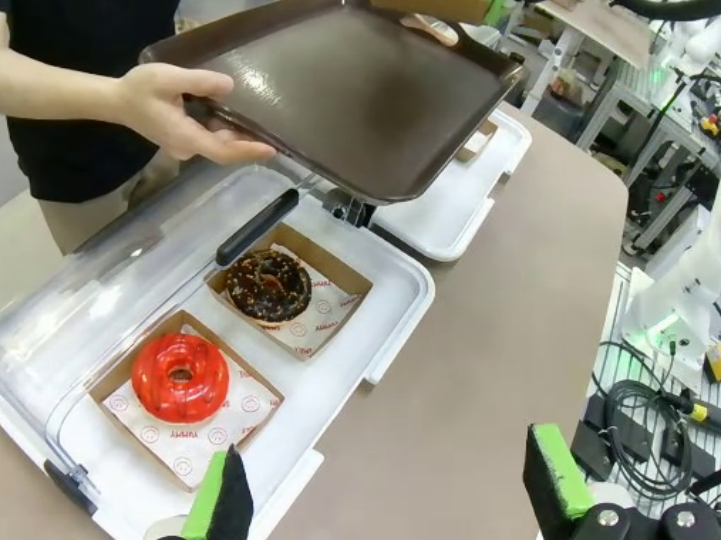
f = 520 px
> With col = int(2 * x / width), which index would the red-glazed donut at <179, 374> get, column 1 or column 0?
column 0
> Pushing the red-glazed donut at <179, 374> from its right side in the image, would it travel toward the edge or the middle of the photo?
the edge
